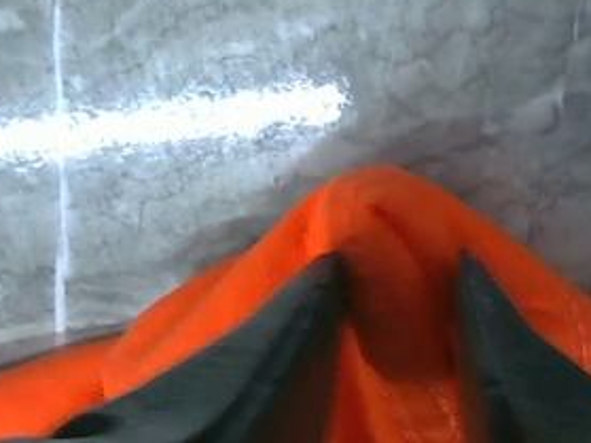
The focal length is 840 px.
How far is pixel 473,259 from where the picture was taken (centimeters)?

13.9

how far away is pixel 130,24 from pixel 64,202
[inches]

1.8

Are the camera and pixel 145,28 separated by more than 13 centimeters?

Yes.

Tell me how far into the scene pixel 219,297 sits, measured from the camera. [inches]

6.8

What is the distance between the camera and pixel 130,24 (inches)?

6.5

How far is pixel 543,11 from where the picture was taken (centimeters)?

14.5

